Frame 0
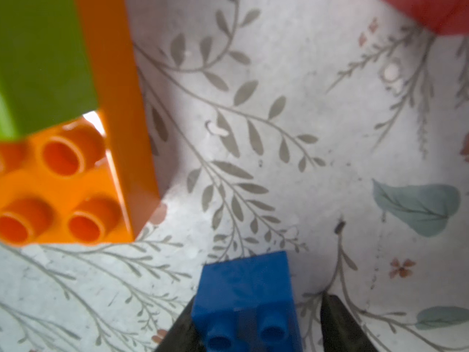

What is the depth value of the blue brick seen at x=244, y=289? About 3 inches.
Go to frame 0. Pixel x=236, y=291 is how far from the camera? About 3 inches.
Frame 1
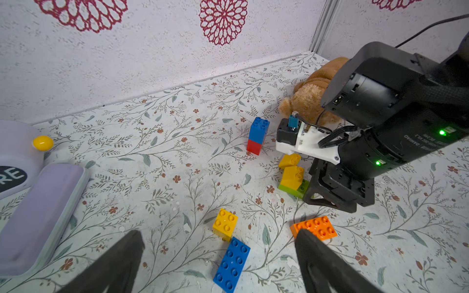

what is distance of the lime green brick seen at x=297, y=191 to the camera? About 12 inches.
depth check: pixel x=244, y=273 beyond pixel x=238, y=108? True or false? False.
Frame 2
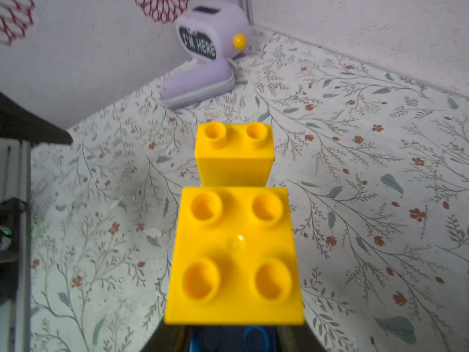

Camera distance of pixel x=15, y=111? About 7 inches.
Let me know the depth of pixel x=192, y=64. About 22 inches.
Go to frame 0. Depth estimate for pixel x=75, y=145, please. About 2 inches.
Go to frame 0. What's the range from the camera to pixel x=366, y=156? About 3 inches.
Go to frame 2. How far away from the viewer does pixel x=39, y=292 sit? About 11 inches.
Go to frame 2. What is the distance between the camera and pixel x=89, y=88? About 21 inches.
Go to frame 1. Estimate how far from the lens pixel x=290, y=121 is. About 11 inches.
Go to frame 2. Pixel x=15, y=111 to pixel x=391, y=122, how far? About 19 inches.
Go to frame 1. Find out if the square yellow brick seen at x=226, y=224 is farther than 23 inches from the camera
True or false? False.
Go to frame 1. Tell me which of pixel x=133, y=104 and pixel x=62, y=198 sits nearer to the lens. Pixel x=62, y=198.
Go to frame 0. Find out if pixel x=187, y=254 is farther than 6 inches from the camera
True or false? False.
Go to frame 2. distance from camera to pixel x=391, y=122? About 13 inches.
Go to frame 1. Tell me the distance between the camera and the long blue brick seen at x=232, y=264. About 10 inches.
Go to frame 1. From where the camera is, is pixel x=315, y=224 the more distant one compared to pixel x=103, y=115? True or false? False.
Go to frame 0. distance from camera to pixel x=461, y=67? About 2 inches.
